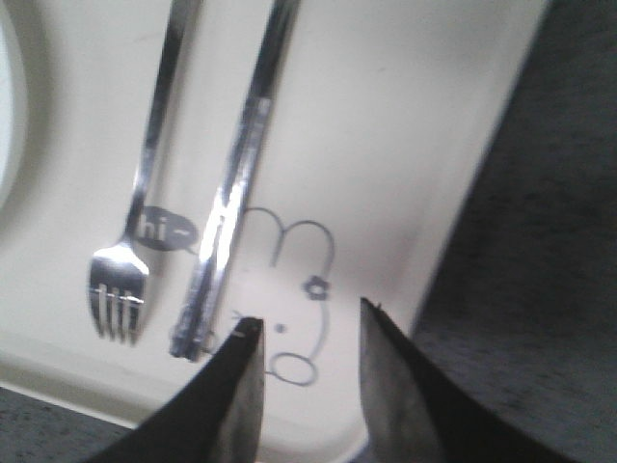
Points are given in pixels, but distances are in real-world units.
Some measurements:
- How far are the spot at x=379, y=272 and the spot at x=455, y=84 from each other?
- Approx. 3.1 inches.
- Depth of the spot at x=455, y=84 from the viewer?
- Approx. 7.1 inches.
- Estimate the camera's range to the spot at x=476, y=203.
- Approx. 7.5 inches.
